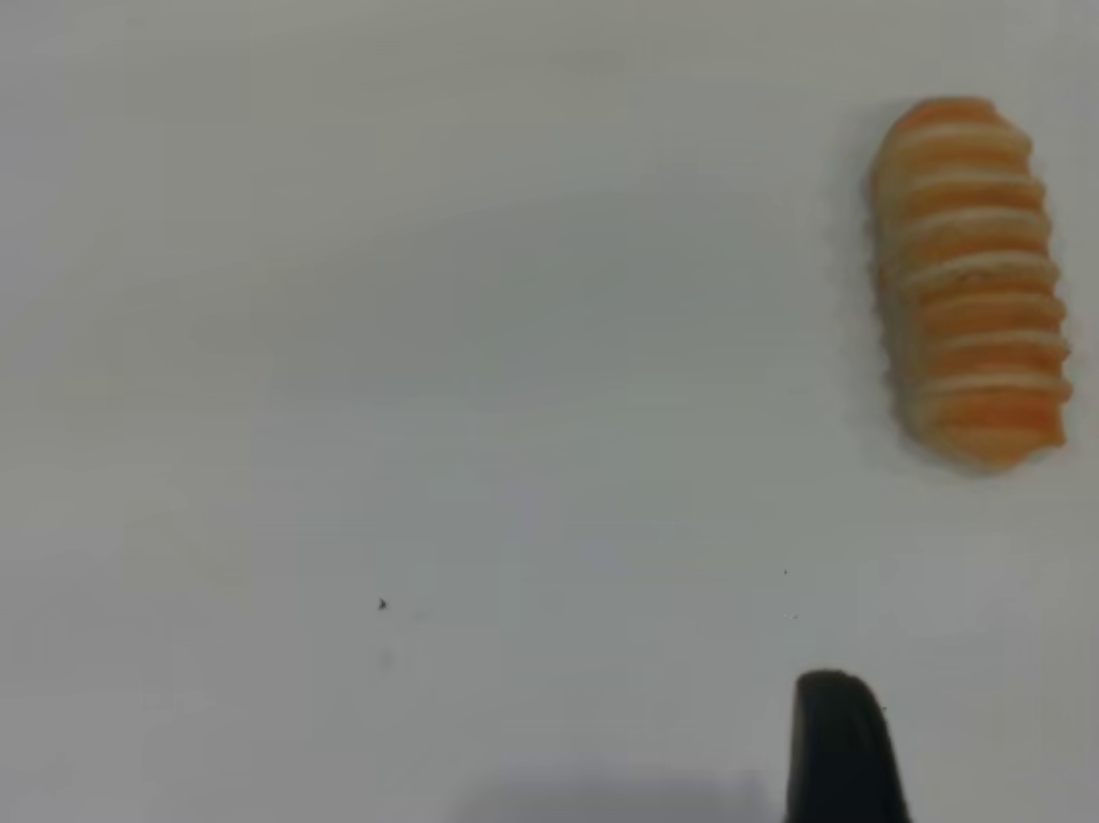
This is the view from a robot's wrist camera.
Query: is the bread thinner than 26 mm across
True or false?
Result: False.
